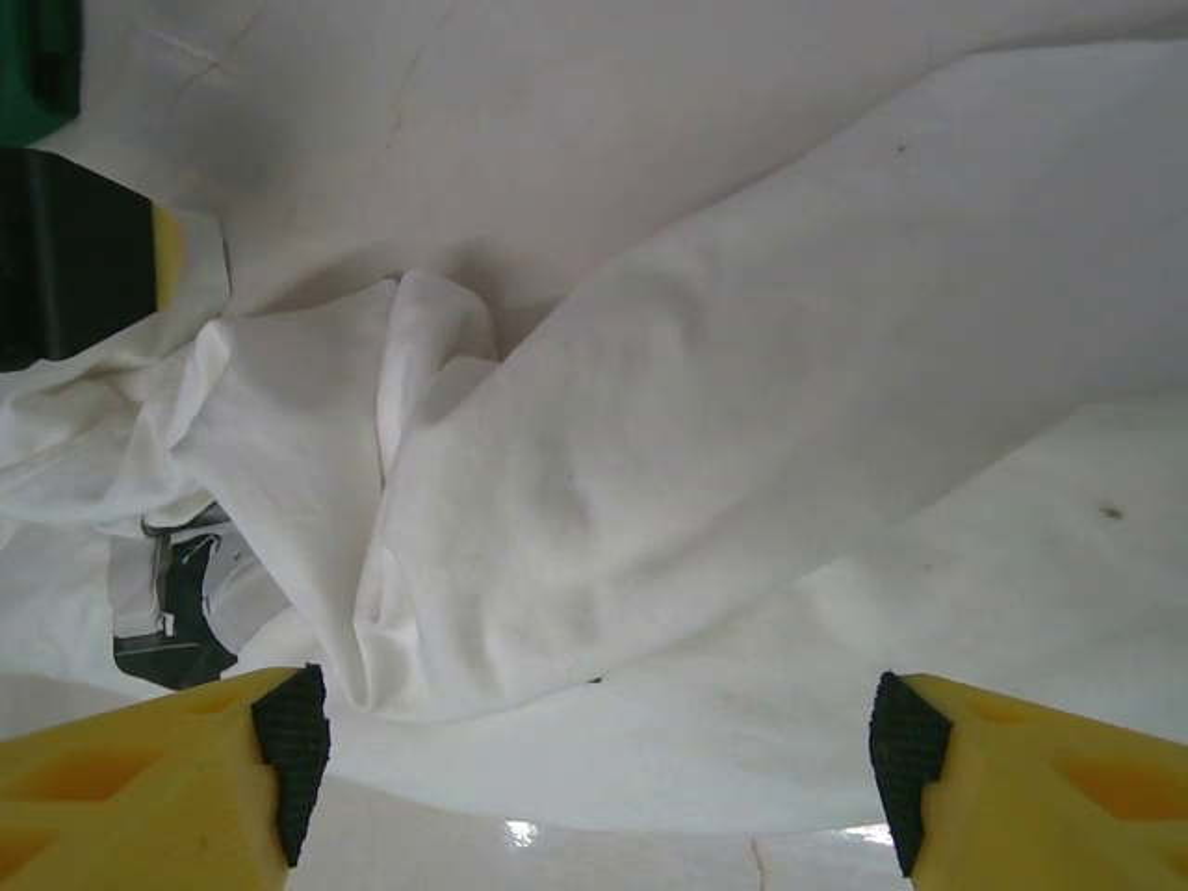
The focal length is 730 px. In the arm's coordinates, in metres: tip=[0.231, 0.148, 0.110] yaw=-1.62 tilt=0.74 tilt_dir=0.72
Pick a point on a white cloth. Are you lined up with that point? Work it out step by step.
White cloth: pixel (485, 533)
Going straight down, the gripper lands at: (814, 598)
Gap right in the picture: about -0.067 m
Gap up in the picture: about 0.016 m
Picture right, in the arm's axes = (cos(yaw), sin(yaw)) = (cos(-1.62), sin(-1.62)) = (-0.049, -0.999)
Picture up, in the arm's axes = (-sin(yaw), cos(yaw)) = (0.999, -0.049)
Move = gap right * picture right + gap up * picture up = -0.067 * (-0.049, -0.999) + 0.016 * (0.999, -0.049) = (0.019, 0.066) m
New position = tip + move = (0.231, 0.148) + (0.019, 0.066) = (0.250, 0.214) m
Length of the move = sqrt(0.019^2 + 0.066^2) = 0.069 m
Lined up (within 0.02 m)? 0.069 >= 0.02, so no
